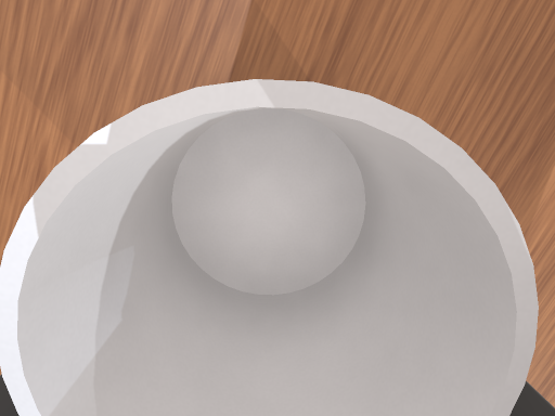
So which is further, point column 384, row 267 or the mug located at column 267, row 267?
mug located at column 267, row 267
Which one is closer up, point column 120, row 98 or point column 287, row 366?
point column 287, row 366
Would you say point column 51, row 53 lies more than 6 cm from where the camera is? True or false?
true
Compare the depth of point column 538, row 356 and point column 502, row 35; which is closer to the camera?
point column 502, row 35
